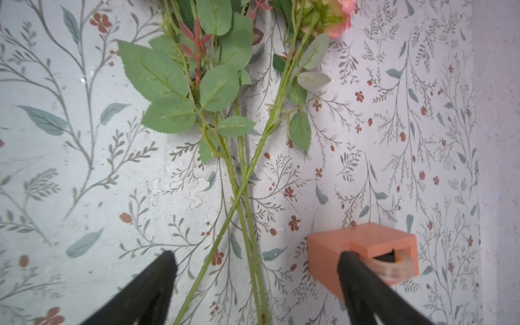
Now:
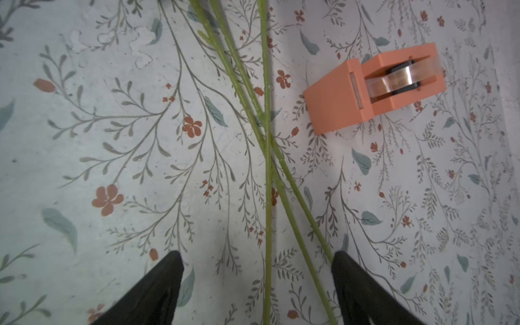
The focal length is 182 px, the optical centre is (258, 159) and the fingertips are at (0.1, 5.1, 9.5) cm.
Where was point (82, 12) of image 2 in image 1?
[165, 165]
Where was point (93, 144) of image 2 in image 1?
[144, 263]
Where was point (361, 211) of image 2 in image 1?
out of view
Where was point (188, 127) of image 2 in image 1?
[213, 257]
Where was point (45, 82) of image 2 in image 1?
[127, 215]
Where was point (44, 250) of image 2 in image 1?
out of view
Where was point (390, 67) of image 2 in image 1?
[376, 256]
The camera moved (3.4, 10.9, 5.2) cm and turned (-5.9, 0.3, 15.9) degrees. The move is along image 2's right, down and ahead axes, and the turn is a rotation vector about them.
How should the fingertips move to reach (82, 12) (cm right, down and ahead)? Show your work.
Same point in image 1: (165, 165)
Lens distortion: small
With the camera's turn undone = (165, 165) rotated by (5.9, -0.3, -15.9) degrees = (167, 172)
Disparity in y = 172 - 12 = 160 px
Pixels from centre = 172 - 159 = 13 px
Depth = (focal length · move down - pixels from centre · move ahead) / disparity = (182 · 10.9 - 13 · 5.2) / 160 = (1983.8 - 67.6) / 160 = 1916.2 / 160 = 12.0 cm
Right of the camera ≈ -11.7 cm
Down from the camera ≈ -9.1 cm
From the fingertips = (right, down, depth) - fingertips = (-11.7, -9.1, 12.0) - (0.1, 5.1, 9.5) = (-11.8, -14.2, 2.5) cm
If I closed now, would that point be between the fingertips? no
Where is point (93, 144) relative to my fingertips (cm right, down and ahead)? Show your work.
Same point in image 1: (144, 263)
Lens distortion: small
With the camera's turn undone = (144, 263) rotated by (5.9, -0.3, -15.9) degrees = (178, 265)
Disparity in y = 265 - 144 = 121 px
Pixels from centre = 265 - 159 = 106 px
Depth = (focal length · move down - pixels from centre · move ahead) / disparity = (182 · 10.9 - 106 · 5.2) / 121 = (1983.8 - 551.2) / 121 = 1432.6 / 121 = 11.8 cm
Right of the camera = (x - centre x) · depth / focal length = (93 - 258) · 11.8 / 182 = -10.7 cm
Down from the camera = (y - centre y) · depth / focal length = (144 - 159) · 11.8 / 182 = -1.0 cm
From the fingertips = (right, down, depth) - fingertips = (-10.7, -1.0, 11.8) - (0.1, 5.1, 9.5) = (-10.8, -6.1, 2.3) cm
If I closed now, would that point be between the fingertips? no
